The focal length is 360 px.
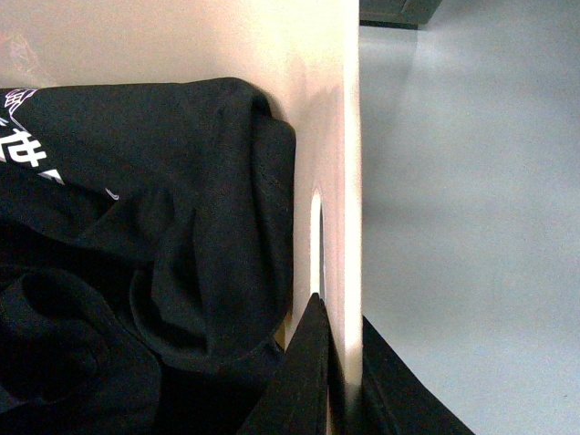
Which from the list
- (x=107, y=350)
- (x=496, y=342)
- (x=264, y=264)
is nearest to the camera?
(x=264, y=264)

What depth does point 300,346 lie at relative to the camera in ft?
0.250

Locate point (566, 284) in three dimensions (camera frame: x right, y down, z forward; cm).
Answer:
(27.3, 6.7, 35.4)

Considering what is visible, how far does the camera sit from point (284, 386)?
0.221 ft

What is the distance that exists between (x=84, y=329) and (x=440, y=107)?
36.0cm

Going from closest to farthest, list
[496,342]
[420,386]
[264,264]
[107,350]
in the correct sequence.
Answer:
1. [420,386]
2. [264,264]
3. [107,350]
4. [496,342]

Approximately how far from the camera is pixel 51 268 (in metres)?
0.229

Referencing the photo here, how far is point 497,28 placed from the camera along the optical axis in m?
0.367

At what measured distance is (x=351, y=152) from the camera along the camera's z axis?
0.068 m

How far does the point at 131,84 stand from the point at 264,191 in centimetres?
10.6

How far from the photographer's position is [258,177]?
17.5 centimetres

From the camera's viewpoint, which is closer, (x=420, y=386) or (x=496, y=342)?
(x=420, y=386)

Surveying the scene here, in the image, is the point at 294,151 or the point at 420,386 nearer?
the point at 420,386

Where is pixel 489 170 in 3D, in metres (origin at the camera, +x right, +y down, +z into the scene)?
(0.199, -0.047, 0.360)

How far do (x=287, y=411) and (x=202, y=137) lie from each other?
162 millimetres

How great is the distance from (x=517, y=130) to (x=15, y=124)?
423 millimetres

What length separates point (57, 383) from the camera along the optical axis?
21.5 cm

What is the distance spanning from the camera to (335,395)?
7.8 centimetres

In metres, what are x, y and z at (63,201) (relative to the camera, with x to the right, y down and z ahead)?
(-0.152, -0.011, 0.241)

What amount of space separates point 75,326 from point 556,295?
1.367ft

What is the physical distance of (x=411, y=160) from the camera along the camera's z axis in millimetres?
359

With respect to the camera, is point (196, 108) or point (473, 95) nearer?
point (196, 108)

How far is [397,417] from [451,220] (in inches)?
13.00
